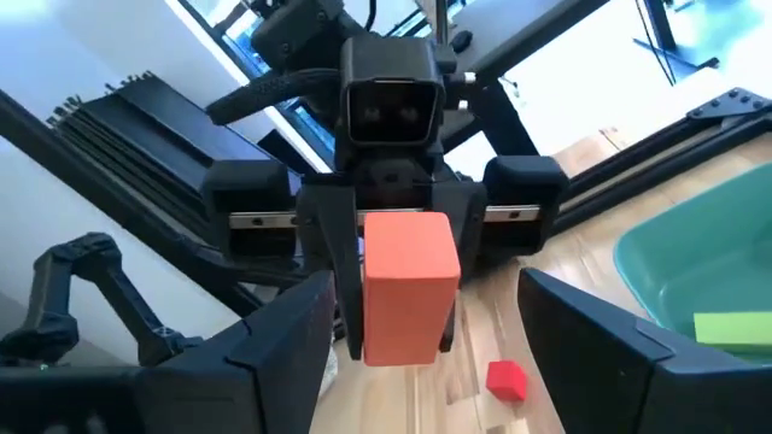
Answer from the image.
Position of the bar w.r.t. the fingertips, camera axes x right, y down, z forward, in m.
=> [-0.006, 0.003, 0.021]
